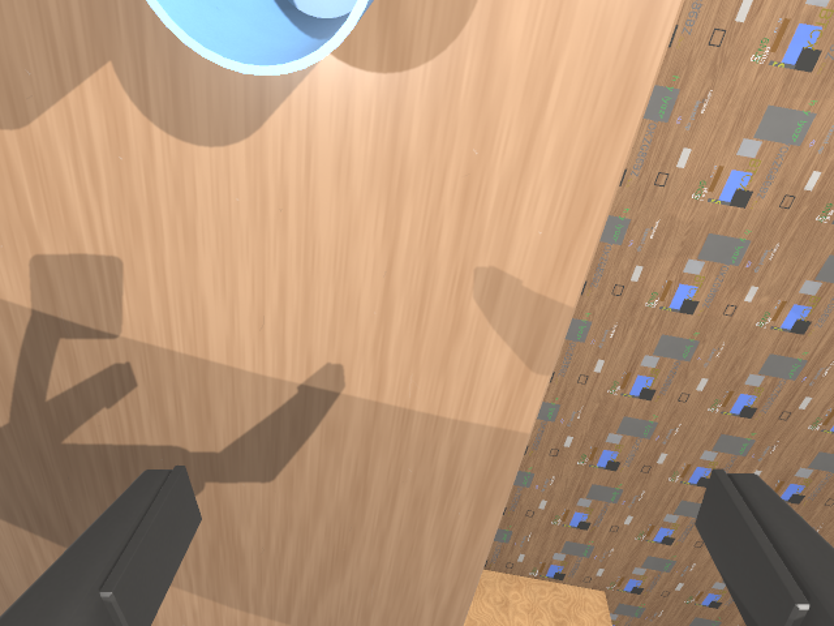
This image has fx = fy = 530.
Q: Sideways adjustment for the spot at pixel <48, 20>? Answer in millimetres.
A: 196 millimetres to the left to line up with the spot at pixel <48, 20>.
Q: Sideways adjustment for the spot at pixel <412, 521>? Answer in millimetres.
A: 17 millimetres to the left to line up with the spot at pixel <412, 521>.
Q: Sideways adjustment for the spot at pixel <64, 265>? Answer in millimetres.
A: 236 millimetres to the left to line up with the spot at pixel <64, 265>.
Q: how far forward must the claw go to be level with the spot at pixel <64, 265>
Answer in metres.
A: Roughly 0.218 metres.
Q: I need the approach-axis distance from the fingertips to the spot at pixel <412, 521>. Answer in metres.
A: Around 0.211 metres forward.
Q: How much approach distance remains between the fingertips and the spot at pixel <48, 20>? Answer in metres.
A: 0.212 metres ahead.
